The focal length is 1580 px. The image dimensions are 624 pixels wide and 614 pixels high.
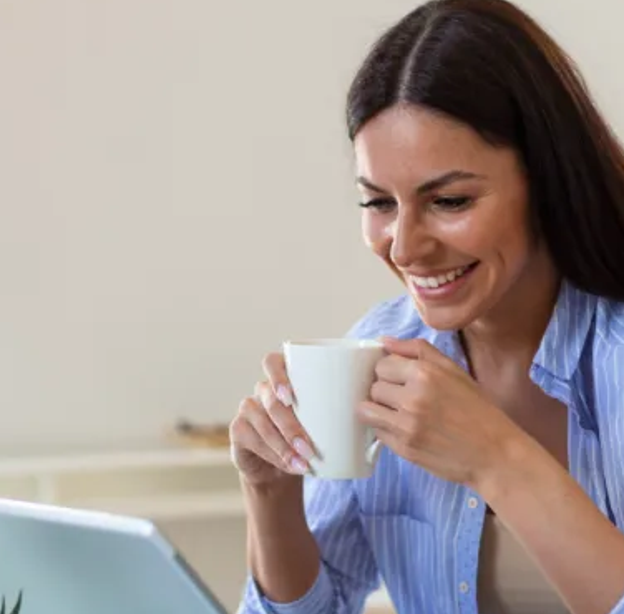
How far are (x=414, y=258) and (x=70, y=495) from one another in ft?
6.53

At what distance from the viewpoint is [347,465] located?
110 centimetres

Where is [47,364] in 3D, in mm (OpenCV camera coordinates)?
(-544, 118, 3272)

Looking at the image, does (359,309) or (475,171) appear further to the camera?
(359,309)

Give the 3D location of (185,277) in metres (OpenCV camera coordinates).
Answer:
(-0.27, -0.06, 3.39)

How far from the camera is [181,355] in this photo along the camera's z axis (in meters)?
3.39

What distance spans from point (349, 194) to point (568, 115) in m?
2.24

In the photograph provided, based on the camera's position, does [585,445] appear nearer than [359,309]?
Yes

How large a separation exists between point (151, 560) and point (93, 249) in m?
2.55

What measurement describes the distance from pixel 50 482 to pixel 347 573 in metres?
1.72

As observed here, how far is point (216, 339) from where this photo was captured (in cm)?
342

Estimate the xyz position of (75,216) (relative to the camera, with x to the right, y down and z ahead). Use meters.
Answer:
(-0.49, -0.19, 3.29)

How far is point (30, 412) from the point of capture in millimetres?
3253

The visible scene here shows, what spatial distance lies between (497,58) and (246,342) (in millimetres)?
2180

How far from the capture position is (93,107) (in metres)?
3.32

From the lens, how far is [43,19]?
10.7 feet

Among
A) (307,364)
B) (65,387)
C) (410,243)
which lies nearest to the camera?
(307,364)

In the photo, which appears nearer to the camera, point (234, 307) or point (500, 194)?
point (500, 194)

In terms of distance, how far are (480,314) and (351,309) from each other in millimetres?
2226

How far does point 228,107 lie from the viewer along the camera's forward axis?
11.3ft

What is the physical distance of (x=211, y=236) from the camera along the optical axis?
3.42 m

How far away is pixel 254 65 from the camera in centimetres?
347

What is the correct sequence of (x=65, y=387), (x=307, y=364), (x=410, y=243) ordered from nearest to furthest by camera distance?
1. (x=307, y=364)
2. (x=410, y=243)
3. (x=65, y=387)
